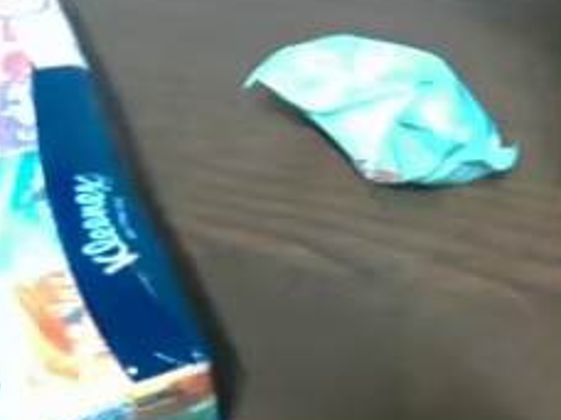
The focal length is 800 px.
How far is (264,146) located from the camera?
387 mm

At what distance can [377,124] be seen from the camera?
0.349 meters

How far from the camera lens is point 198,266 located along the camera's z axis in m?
0.335

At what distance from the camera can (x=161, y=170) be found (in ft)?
1.235

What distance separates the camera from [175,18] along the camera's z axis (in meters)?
0.465

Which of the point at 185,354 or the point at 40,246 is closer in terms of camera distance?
the point at 185,354

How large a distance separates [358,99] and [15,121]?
141mm

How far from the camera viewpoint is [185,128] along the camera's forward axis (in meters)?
0.397

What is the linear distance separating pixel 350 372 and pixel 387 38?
220mm

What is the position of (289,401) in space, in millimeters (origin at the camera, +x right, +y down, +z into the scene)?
(4, 70, 288)

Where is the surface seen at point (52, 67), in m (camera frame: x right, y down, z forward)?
(-0.091, -0.057, 0.338)

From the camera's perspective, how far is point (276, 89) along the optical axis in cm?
36.8

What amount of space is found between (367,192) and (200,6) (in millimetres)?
177

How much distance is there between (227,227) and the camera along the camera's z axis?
35.0cm

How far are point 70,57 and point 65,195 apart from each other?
0.283 ft

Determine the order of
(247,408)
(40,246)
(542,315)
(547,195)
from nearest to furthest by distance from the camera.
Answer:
(40,246), (247,408), (542,315), (547,195)

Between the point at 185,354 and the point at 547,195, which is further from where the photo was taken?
the point at 547,195

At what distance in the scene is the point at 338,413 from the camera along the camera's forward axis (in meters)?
0.283

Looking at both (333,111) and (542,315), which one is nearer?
(542,315)

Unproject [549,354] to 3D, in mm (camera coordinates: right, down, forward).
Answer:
(104, 56, 296)

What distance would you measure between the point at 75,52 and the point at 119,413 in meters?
0.170

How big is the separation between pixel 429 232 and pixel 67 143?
152 millimetres

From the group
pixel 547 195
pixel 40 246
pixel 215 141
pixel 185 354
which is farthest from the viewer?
pixel 215 141
